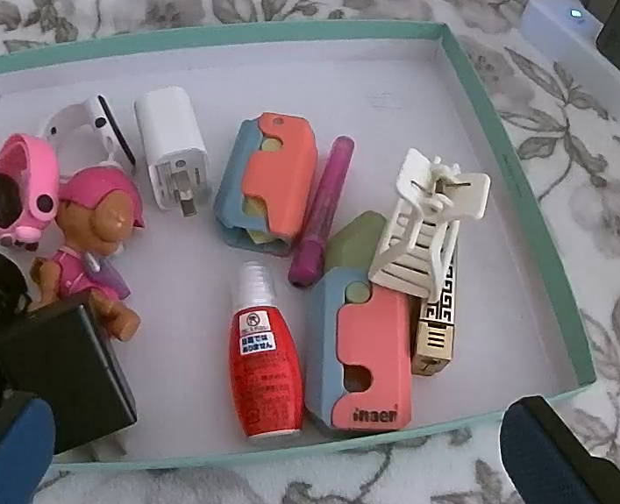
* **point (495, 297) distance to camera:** 253 mm
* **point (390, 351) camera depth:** 214 mm
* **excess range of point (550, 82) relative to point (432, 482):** 133 mm
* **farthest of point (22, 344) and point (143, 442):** point (143, 442)
